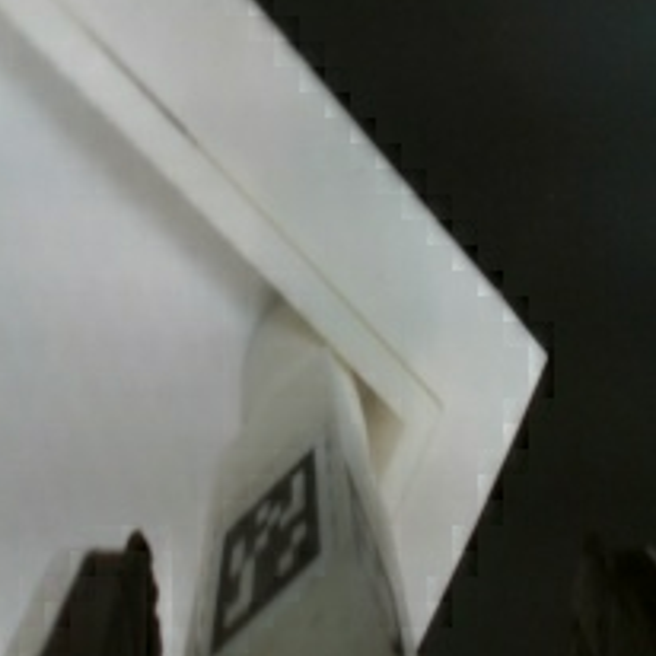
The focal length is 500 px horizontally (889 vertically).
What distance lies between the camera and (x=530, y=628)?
0.602ft

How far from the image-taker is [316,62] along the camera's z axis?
133 millimetres

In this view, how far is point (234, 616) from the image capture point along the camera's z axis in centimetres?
7.1

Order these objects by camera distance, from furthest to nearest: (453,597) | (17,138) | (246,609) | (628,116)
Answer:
(453,597) > (628,116) > (17,138) > (246,609)

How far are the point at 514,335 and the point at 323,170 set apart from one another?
0.054 metres

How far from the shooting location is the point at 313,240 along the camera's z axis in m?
0.115

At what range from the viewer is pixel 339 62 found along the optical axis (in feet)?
0.440

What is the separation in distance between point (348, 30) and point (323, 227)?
0.121ft

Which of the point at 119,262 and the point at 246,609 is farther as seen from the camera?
the point at 119,262

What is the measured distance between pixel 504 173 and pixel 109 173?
0.109m

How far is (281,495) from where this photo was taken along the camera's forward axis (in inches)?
3.27

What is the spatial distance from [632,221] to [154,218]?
14.2cm

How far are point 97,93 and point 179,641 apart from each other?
4.04 inches

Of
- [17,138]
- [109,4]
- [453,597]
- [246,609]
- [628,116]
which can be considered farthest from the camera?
[453,597]

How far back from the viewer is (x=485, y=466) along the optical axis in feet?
0.436

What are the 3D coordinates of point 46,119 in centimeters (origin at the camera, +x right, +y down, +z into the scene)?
(-7.1, -3.0, 12.7)

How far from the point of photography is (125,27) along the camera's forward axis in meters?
0.102

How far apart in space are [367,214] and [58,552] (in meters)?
0.110

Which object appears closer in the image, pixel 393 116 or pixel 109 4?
pixel 109 4

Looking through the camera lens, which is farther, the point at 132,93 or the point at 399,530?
the point at 399,530

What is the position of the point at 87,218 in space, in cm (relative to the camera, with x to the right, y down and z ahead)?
(-6.3, -1.6, 13.3)

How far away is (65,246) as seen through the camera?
13.4 centimetres

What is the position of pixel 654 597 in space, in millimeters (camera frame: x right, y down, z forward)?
(47, 22, 72)
